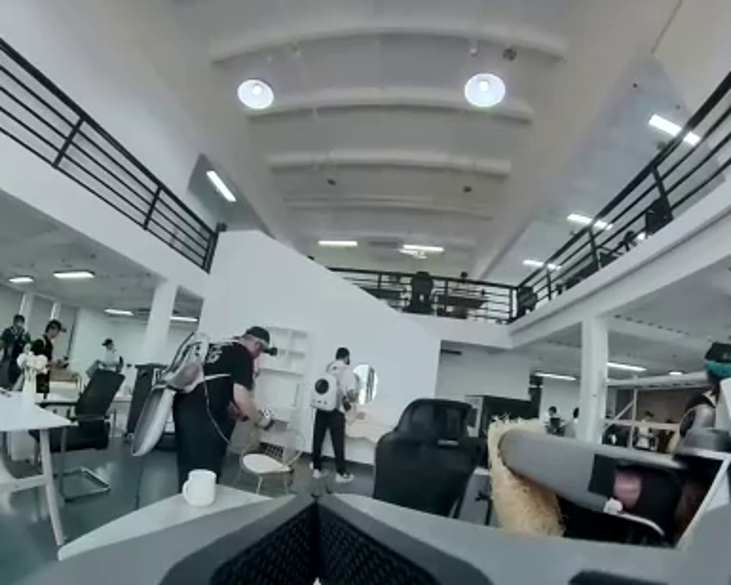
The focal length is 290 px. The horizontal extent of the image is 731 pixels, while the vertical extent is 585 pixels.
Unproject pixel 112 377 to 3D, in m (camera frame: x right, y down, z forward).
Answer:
(-1.942, 0.572, 1.629)

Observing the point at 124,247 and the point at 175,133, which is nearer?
the point at 124,247

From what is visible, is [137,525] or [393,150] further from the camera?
[393,150]

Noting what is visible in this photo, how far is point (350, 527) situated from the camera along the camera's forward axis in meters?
0.07

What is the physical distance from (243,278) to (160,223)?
1517 mm

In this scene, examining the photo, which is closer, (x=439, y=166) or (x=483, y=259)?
(x=439, y=166)

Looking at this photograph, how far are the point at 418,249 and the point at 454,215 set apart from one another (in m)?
1.12

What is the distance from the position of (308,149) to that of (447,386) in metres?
5.39

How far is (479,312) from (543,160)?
296.4cm

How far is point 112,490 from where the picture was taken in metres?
1.34

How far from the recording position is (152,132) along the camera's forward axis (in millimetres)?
3207

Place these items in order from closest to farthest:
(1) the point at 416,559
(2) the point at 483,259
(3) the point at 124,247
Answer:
(1) the point at 416,559 < (3) the point at 124,247 < (2) the point at 483,259

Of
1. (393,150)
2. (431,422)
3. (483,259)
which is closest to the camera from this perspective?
(431,422)

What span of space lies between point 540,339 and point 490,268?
7.391 feet

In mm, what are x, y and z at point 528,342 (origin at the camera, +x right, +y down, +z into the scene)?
(2842, 766, 4697)

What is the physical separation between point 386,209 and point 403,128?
1.97 meters

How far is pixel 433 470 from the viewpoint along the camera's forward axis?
1004 millimetres

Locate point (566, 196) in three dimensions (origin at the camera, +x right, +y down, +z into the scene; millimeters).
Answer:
(3314, -1682, 4412)

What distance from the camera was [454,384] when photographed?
16.881 ft

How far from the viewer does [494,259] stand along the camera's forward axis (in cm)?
615.8

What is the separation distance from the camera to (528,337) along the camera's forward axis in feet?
15.36

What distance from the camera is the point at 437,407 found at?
1.06m

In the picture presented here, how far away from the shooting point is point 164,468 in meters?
2.05
